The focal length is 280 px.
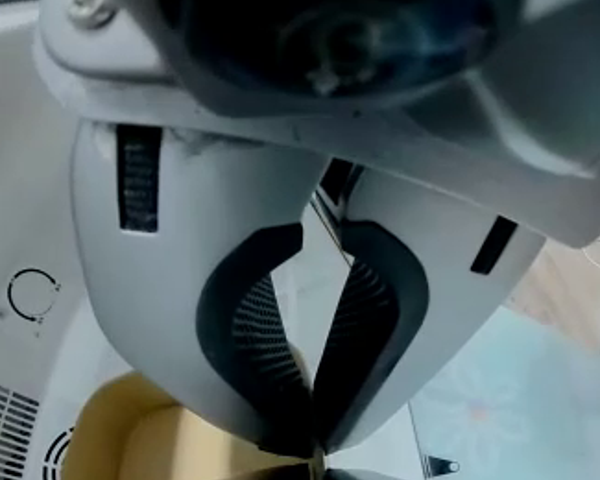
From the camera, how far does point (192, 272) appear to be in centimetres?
6.6

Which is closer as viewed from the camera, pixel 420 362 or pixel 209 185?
pixel 209 185

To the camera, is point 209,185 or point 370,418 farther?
point 370,418

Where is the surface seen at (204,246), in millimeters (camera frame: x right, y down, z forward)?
(-22, 1, 64)

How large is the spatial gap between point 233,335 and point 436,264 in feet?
0.201

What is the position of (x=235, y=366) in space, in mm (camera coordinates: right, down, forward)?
(-20, 38, 78)

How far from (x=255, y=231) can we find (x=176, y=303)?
0.028 m

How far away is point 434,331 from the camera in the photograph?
7.9cm

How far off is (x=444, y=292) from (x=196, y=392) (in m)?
0.083

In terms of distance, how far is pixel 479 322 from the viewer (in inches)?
3.09

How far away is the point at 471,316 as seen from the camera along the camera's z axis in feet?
0.255

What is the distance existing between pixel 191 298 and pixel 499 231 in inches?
3.28

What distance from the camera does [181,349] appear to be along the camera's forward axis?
71 mm

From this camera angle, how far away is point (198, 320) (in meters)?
0.070

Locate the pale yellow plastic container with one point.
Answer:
[163,451]

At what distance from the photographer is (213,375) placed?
0.248 ft

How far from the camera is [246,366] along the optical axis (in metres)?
0.081
